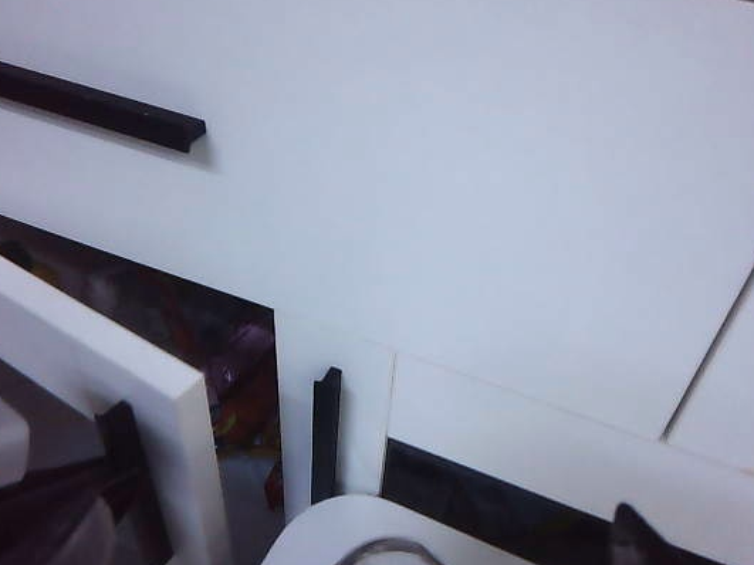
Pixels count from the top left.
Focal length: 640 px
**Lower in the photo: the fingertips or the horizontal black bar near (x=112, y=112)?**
the fingertips

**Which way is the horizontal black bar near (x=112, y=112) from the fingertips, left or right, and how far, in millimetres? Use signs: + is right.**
-124

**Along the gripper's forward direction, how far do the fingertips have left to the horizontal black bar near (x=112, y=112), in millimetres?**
200

